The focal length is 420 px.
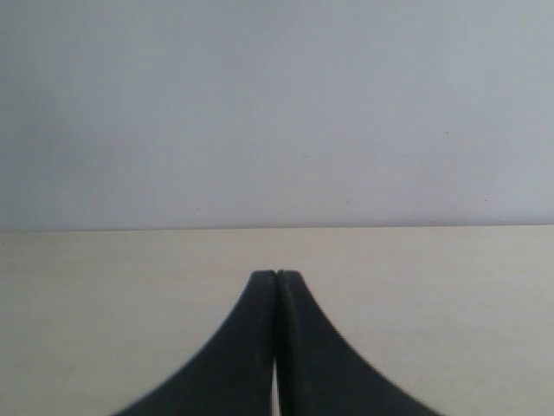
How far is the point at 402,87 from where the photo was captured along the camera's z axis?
26.44 inches

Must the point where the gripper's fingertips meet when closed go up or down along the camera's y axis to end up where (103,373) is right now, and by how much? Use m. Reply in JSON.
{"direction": "down", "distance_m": 0.140}

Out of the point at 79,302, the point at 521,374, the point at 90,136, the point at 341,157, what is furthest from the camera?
the point at 341,157

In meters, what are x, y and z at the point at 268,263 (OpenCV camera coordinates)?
(-0.009, 0.105, 0.604)

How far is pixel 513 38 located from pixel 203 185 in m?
0.534

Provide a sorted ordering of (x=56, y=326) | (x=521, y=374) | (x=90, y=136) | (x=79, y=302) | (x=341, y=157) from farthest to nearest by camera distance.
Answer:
1. (x=341, y=157)
2. (x=90, y=136)
3. (x=79, y=302)
4. (x=56, y=326)
5. (x=521, y=374)

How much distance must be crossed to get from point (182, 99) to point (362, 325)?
403mm

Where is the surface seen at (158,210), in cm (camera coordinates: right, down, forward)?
(-19.0, 3.5, 69.5)

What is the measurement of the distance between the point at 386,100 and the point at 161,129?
35.4cm

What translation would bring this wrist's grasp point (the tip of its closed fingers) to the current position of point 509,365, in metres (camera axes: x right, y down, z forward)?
(0.233, 0.145, 0.313)

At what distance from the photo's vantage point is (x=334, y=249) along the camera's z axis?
0.651 m

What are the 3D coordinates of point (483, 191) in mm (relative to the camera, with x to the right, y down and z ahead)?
(367, 6, 757)

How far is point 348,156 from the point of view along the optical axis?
70.2 cm

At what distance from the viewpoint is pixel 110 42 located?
59.9 cm

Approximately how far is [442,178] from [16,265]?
0.665 metres

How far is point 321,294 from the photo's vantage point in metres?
0.535

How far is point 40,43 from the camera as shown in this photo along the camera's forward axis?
59.0 cm

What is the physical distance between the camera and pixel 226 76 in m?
0.633

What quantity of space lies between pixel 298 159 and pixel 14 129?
425 mm

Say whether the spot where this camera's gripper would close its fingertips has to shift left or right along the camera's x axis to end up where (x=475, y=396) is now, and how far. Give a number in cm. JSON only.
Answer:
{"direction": "right", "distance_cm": 18.1}

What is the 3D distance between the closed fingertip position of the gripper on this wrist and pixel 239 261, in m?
0.495

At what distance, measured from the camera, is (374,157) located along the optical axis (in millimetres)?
708

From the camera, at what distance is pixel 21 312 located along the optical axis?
1.579 feet

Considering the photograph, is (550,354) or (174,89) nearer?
(550,354)

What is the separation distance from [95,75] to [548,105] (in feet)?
2.342

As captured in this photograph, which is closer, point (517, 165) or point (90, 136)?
point (90, 136)
